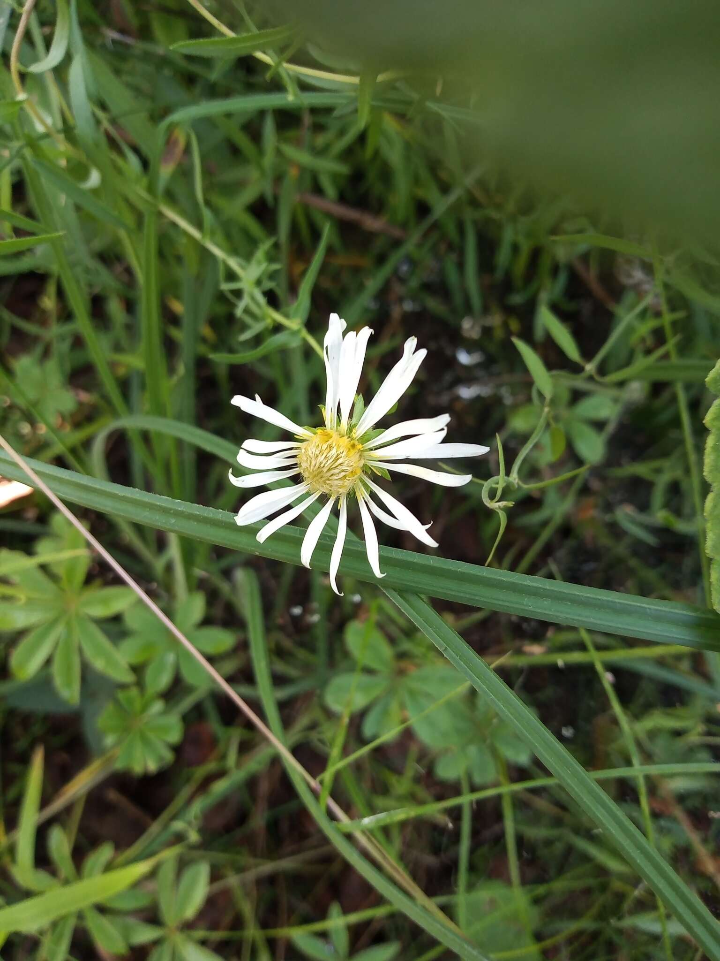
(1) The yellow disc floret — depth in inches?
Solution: ~4.4 in.
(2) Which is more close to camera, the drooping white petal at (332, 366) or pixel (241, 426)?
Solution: The drooping white petal at (332, 366).
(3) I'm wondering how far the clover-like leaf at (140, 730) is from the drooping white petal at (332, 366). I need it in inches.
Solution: ~3.7 in.
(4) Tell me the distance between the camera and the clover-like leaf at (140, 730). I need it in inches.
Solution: ~6.4 in.
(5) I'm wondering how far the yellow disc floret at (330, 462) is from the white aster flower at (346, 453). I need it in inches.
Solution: ~0.1 in.
